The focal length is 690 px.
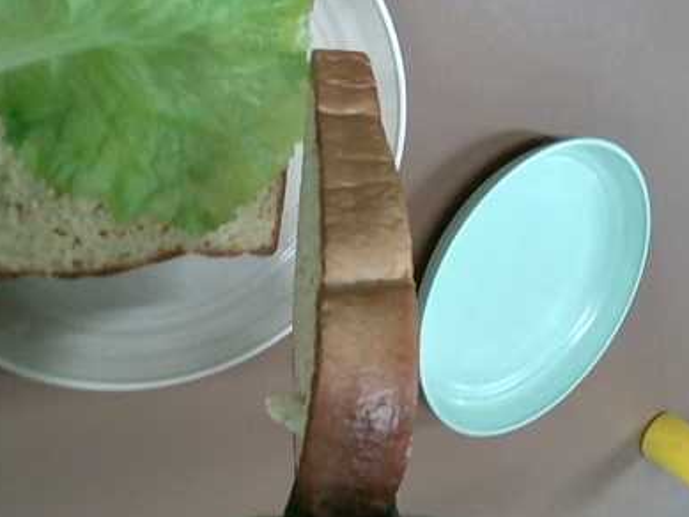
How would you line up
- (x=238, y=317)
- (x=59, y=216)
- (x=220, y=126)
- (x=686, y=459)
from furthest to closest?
(x=686, y=459)
(x=238, y=317)
(x=59, y=216)
(x=220, y=126)

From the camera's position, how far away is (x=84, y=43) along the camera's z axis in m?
0.173

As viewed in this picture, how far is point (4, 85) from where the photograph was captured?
0.564 feet

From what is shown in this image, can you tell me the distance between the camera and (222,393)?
0.347 meters

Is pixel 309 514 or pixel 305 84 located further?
pixel 305 84

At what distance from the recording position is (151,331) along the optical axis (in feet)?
0.980

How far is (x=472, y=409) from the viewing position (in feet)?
1.451

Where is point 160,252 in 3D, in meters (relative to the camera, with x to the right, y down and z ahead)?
(-0.071, -0.003, 0.270)

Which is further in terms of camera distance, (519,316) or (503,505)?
(503,505)

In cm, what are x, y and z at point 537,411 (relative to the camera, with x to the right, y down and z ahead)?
(13.3, 10.5, 46.7)

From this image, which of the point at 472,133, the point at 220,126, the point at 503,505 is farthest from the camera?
the point at 503,505

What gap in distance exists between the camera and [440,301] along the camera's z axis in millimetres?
398

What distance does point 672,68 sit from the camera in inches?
17.48

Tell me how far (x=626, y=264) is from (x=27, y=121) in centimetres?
40.2

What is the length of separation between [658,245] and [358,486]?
1.553ft

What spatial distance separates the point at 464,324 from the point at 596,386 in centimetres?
20.0

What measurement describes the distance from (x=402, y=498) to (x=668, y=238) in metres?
0.287

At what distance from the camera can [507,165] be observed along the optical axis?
37.1cm

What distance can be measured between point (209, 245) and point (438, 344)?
17.8 centimetres

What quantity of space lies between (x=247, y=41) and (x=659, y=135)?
1.207 ft

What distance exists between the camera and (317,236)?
124 mm

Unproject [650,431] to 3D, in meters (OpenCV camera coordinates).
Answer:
(0.293, 0.165, 0.642)

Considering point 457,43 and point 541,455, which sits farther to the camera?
point 541,455
